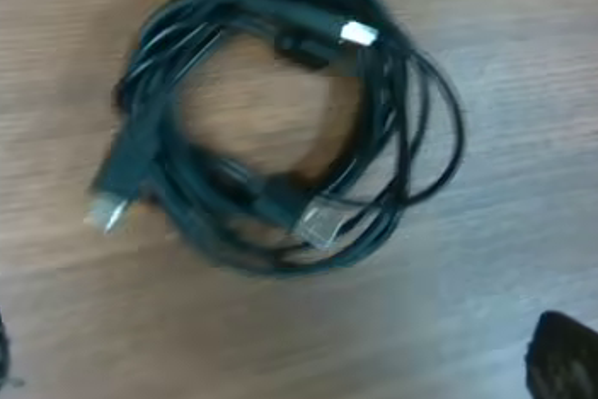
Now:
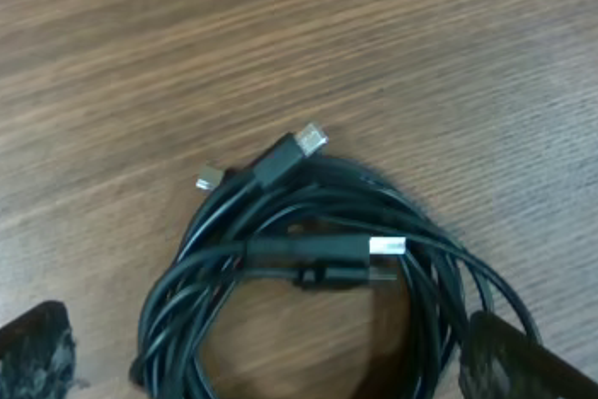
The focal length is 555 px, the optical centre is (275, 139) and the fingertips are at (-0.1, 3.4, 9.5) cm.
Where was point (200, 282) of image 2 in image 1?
[194, 20]
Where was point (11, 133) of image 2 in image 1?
out of view
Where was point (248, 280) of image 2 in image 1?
[233, 33]
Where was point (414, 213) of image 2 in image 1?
[386, 17]
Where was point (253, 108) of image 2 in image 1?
out of view
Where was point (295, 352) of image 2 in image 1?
[257, 117]
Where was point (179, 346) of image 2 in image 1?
[166, 75]
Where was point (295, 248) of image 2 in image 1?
[282, 11]
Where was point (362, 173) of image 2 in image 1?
out of view
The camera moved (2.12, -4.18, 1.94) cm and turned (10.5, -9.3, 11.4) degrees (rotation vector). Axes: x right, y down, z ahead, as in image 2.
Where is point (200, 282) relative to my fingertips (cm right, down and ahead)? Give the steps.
Same point in image 1: (194, 20)
Lens distortion: small
Corrected for the turn = (194, 20) rotated by (-10.5, 9.3, -11.4) degrees = (274, 133)
Parallax in y = 133 - 282 = -149 px
Pixels from centre = 133 - 139 = -6 px
Depth = (focal length * move down - pixels from centre * move ahead) / parallax = (555 * (-4.18) - (-6) * 1.94) / (-149) = (-2319.9 - (-11.64)) / (-149) = -2308.26 / (-149) = 15.5 cm
Right of the camera = (x - centre x) * depth / focal length = (200 - 275) * 15.5 / 555 = -2.1 cm
Down from the camera = (y - centre y) * depth / focal length = (282 - 139) * 15.5 / 555 = 4.0 cm
From the fingertips = (right, down, depth) - fingertips = (-2.1, 4.0, 15.5) - (-0.1, 3.4, 9.5) = (-2.0, 0.6, 6.0) cm
Is that point where the fingertips would close? no
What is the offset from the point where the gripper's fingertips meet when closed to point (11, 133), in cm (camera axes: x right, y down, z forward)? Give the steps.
Same point in image 1: out of view, so can't triangulate
Depth by eye ≈ 17.6 cm
Right of the camera = (x - centre x) * depth / focal length = (11 - 275) * 17.6 / 555 = -8.4 cm
Down from the camera = (y - centre y) * depth / focal length = (133 - 139) * 17.6 / 555 = -0.2 cm
From the fingertips = (right, down, depth) - fingertips = (-8.4, -0.2, 17.6) - (-0.1, 3.4, 9.5) = (-8.3, -3.6, 8.1) cm
Is that point where the fingertips would close? no
